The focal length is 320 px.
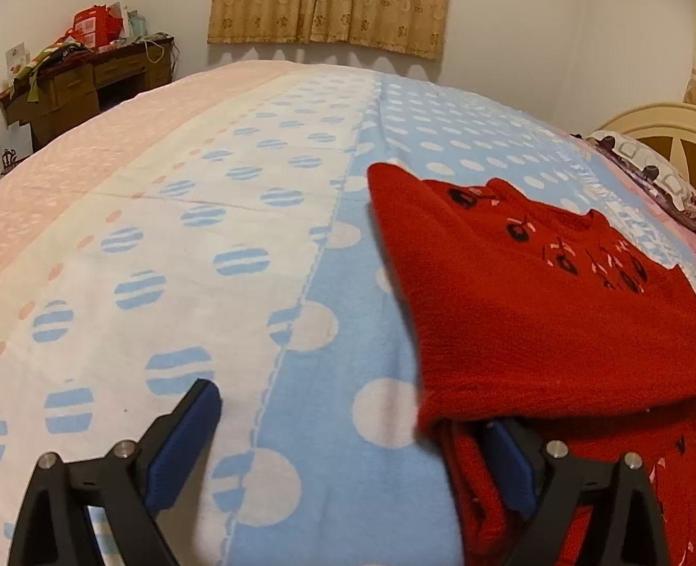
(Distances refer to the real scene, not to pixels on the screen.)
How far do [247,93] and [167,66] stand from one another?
1.920m

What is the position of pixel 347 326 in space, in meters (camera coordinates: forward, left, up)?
(0.140, 0.000, -0.020)

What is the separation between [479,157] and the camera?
14.07 inches

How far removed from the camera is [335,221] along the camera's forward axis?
202mm

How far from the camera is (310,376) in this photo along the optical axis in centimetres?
12.0

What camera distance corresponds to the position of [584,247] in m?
0.231

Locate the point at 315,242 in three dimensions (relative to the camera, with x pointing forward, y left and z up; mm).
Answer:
(183, 19, 24)

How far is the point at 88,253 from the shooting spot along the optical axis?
148 mm

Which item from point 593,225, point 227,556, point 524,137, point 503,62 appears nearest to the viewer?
point 227,556

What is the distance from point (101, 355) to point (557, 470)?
0.173 m

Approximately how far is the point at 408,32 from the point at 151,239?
6.752 ft

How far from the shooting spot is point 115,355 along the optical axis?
0.108 meters

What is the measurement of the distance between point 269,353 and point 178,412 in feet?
0.162

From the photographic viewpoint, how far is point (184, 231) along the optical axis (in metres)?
0.175

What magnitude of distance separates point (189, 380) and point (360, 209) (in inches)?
6.21

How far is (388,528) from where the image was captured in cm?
7.9

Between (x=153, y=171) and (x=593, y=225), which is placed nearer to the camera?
(x=153, y=171)

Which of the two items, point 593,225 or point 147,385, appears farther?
point 593,225

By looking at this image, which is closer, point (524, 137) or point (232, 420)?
point (232, 420)

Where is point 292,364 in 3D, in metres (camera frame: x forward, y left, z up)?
(0.122, 0.022, -0.033)

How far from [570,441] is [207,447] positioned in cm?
14.4

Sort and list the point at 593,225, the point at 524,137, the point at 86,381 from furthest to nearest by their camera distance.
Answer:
the point at 524,137, the point at 593,225, the point at 86,381

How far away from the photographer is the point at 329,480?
0.091 metres
